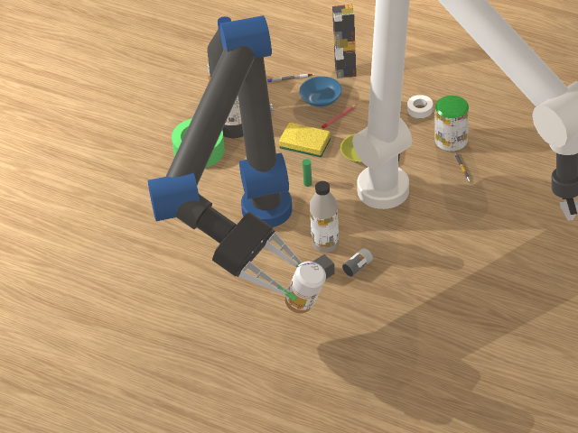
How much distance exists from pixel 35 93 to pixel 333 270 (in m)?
0.923

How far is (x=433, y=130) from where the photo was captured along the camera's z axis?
4152 millimetres

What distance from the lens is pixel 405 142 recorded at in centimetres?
389.6

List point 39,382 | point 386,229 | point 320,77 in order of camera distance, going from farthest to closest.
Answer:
point 320,77 → point 386,229 → point 39,382

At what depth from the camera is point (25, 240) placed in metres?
3.977

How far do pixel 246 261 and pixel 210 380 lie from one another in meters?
0.269

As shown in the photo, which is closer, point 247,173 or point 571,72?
point 247,173

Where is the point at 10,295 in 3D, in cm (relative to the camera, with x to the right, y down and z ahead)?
(-58.9, 16.7, 386.7)

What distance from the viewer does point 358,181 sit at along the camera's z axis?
13.123ft

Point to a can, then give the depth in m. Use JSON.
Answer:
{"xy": [452, 123], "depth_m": 4.033}

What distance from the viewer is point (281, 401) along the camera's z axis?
363.1cm

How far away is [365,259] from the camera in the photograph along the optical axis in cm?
385.0

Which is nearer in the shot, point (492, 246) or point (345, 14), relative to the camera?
point (492, 246)

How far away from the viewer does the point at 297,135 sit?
4.126m

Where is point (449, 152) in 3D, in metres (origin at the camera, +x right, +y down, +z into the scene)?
(0.359, -0.143, 4.098)

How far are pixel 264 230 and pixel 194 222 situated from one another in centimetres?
13.8

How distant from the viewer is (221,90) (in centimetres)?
368.9

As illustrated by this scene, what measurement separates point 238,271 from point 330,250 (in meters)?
0.387
